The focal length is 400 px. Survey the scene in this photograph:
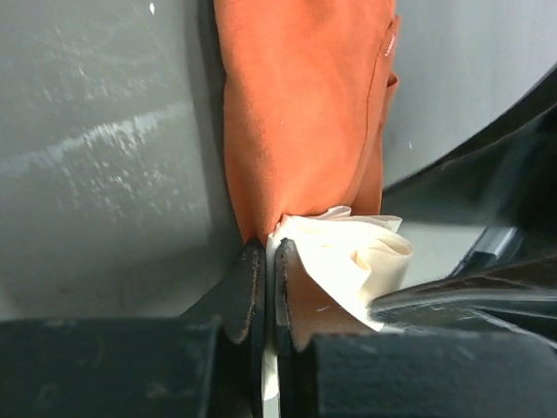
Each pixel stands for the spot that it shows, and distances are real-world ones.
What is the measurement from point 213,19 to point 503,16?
11.06 inches

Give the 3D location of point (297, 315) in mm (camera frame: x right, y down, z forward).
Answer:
(4, 21, 80)

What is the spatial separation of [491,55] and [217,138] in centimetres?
26.5

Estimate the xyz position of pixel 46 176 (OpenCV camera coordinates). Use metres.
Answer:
(-0.058, -0.008, 0.098)

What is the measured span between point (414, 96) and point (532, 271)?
124 mm

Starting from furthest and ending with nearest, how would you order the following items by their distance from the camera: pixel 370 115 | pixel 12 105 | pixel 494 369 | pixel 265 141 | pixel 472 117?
pixel 472 117 > pixel 370 115 > pixel 265 141 > pixel 12 105 > pixel 494 369

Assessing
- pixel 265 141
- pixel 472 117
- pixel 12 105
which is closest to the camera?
pixel 12 105

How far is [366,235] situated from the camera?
16.1cm

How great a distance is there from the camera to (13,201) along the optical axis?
94mm

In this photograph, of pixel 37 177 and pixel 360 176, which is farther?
pixel 360 176

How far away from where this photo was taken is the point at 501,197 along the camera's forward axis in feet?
0.620

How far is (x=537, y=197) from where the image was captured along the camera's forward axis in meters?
0.189

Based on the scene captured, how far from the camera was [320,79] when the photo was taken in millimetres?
139

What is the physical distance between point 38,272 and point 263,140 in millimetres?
72

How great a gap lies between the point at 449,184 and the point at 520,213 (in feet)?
0.144

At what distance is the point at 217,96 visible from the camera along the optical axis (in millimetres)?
130

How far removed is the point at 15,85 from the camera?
0.089 meters

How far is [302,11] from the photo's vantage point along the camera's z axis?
0.436 ft

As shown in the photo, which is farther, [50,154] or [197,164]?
[197,164]

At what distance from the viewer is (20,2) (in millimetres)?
87

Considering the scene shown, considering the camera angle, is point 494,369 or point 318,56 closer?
point 494,369

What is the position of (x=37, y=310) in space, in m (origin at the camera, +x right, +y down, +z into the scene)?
(-0.062, 0.026, 0.102)

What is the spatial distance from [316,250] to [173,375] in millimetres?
120
